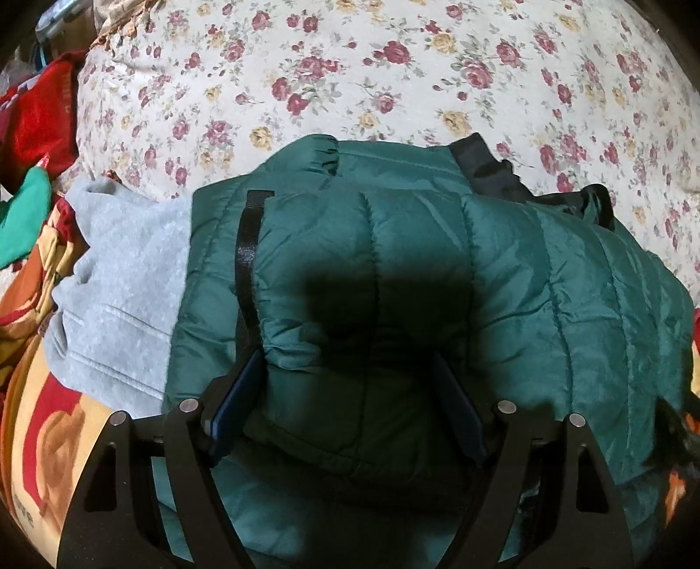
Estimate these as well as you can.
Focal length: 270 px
What distance separates the grey fleece garment located at (118,280) from the camera in inches? Return JSON. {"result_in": 6.4}
What is the Euclidean distance between the dark green quilted puffer jacket located at (438,271) and the black strap located at (247,249) in inches? Return JSON. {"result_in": 2.9}
closest to cam between the spot at (219,341) and the floral quilt located at (350,79)? Return JSON. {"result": "spot at (219,341)"}
